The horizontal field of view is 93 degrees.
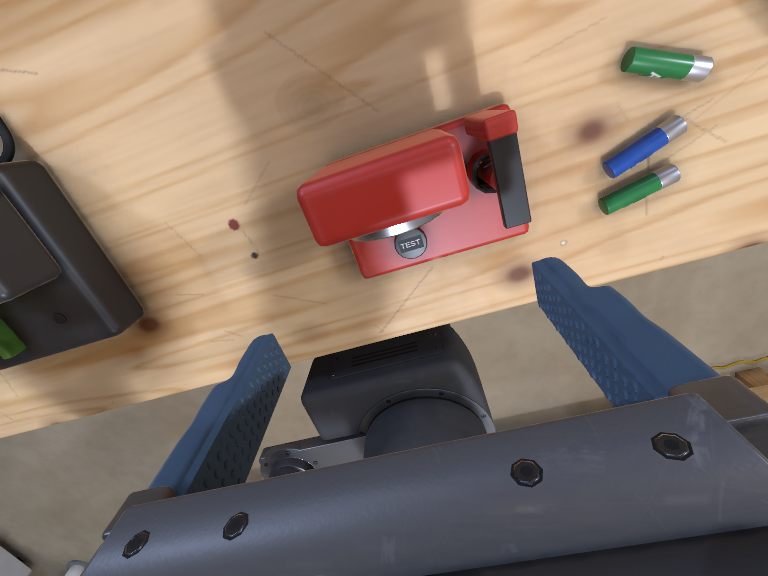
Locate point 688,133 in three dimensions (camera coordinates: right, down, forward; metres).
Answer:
(0.208, -0.105, 0.247)

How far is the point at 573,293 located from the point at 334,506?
0.305 ft

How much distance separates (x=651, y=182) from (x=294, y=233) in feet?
0.854

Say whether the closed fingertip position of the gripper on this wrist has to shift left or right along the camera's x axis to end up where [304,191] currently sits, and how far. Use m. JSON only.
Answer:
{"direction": "left", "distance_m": 0.047}

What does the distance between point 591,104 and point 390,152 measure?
15.9cm

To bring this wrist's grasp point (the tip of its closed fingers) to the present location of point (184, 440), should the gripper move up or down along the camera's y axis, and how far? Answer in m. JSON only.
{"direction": "down", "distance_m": 0.033}

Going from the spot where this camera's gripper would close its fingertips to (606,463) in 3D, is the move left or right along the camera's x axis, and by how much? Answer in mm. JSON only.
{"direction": "right", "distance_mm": 25}

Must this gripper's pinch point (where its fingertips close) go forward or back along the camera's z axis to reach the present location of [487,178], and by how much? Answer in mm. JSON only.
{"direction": "forward", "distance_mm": 58}

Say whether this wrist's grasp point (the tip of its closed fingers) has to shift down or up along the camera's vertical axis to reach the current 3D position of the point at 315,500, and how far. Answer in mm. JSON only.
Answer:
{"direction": "down", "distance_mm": 24}

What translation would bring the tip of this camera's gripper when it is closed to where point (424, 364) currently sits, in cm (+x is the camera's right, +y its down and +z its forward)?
(3.9, 7.4, 25.8)

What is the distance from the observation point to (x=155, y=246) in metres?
0.295

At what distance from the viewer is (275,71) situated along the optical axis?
23.8 cm

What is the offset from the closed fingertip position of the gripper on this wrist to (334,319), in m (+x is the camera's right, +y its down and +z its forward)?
(-0.051, 0.015, 0.167)

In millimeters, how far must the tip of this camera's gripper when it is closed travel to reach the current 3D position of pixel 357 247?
126

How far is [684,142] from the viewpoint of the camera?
249mm

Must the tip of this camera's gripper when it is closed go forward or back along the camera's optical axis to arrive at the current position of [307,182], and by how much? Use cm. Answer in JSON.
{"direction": "forward", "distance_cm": 2.7}

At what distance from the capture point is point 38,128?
25.8 cm

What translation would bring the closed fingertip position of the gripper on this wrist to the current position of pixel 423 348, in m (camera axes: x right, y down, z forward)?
(0.040, 0.060, 0.282)

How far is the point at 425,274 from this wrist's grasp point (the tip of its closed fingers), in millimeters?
149

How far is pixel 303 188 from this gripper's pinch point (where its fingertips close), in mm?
82
